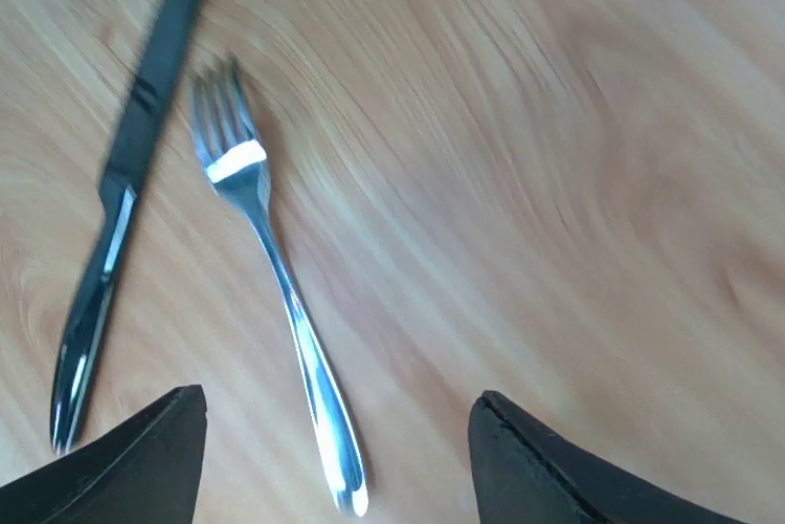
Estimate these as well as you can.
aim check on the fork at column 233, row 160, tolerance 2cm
No

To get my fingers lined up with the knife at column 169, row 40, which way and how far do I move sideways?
With respect to the gripper tips, the lateral displacement of the knife at column 169, row 40 is 6.1cm left.

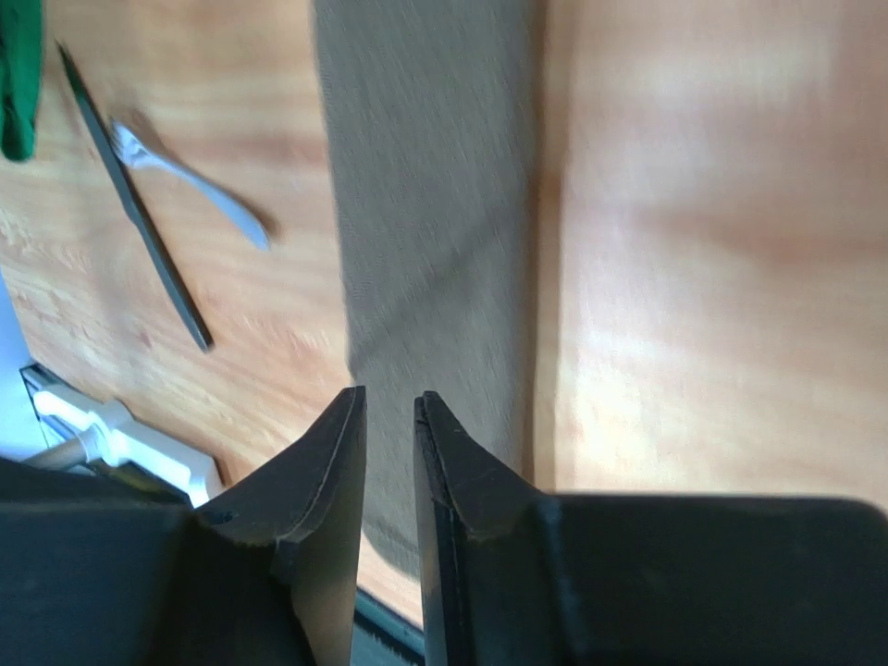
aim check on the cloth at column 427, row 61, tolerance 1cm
No

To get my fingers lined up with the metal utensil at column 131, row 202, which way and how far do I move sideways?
With respect to the gripper tips, the lateral displacement of the metal utensil at column 131, row 202 is 16.7cm left.

